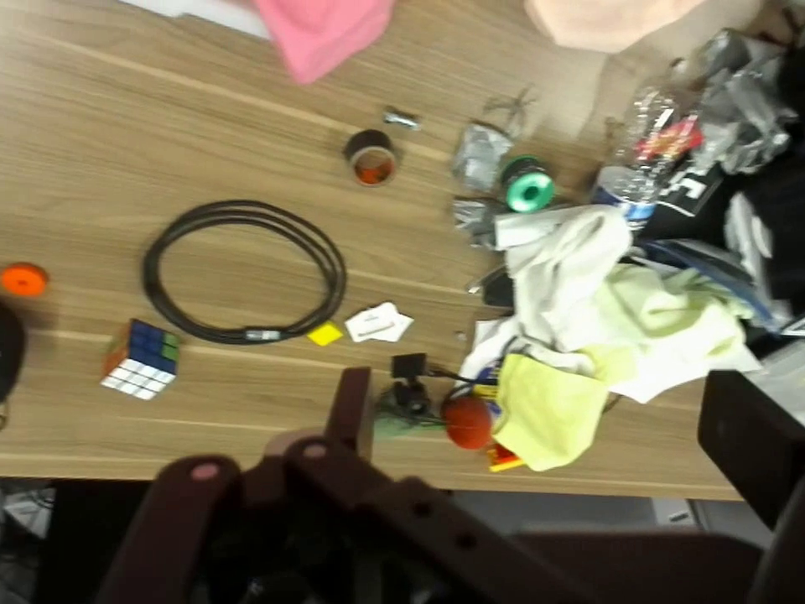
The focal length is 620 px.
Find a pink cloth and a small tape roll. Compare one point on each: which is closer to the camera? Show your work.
Pink cloth: at (322, 30), depth ≈ 38.1 cm
Small tape roll: at (366, 152), depth ≈ 56.0 cm
Depths: 38.1 < 56.0
Answer: pink cloth
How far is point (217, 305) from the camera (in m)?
0.694
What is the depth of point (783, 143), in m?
0.590
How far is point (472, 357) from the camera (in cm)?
85.1
